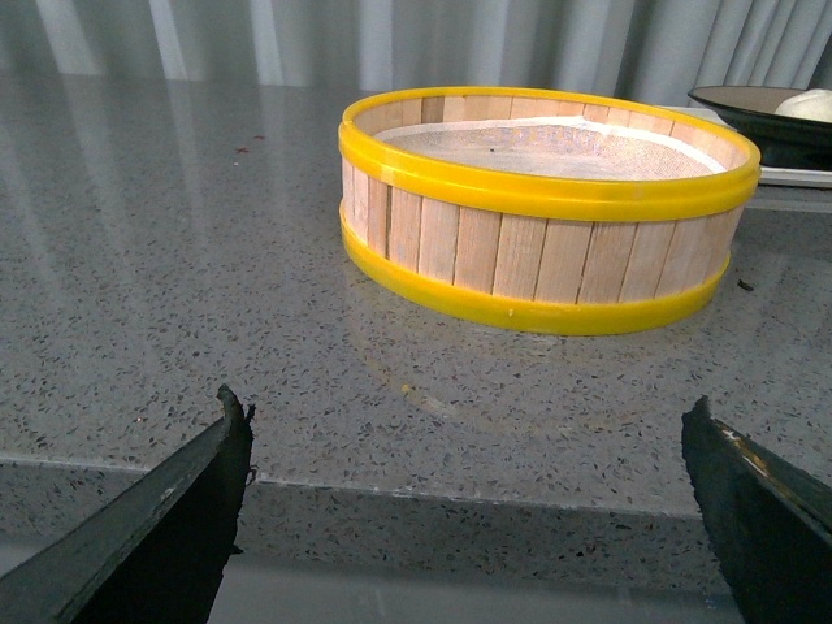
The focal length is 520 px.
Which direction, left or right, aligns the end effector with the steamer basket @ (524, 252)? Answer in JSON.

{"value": "right"}

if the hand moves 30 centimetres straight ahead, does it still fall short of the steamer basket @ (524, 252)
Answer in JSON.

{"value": false}

